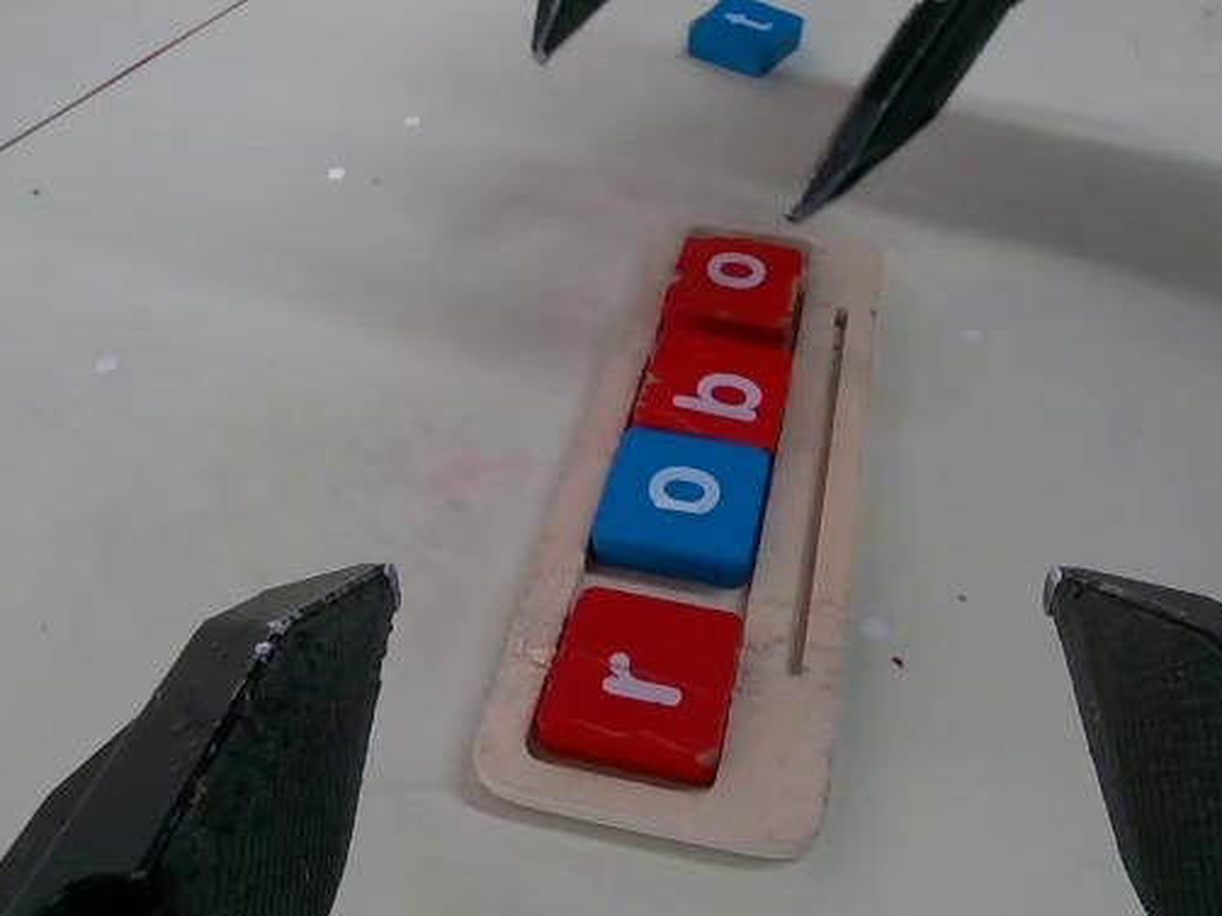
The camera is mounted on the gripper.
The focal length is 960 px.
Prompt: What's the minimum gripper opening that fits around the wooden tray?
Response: 2.4 inches

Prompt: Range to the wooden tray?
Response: 6.5 inches

